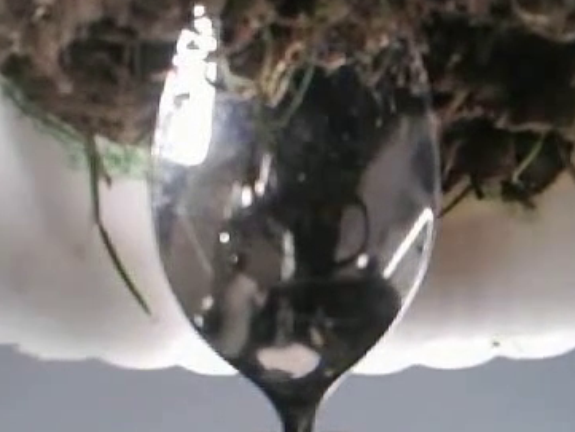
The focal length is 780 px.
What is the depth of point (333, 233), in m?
0.10
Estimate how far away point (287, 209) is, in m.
0.10
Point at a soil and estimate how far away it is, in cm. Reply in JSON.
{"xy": [78, 21], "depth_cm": 9.4}
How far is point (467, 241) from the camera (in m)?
0.14
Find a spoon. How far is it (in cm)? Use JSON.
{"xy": [295, 204], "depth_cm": 10.3}
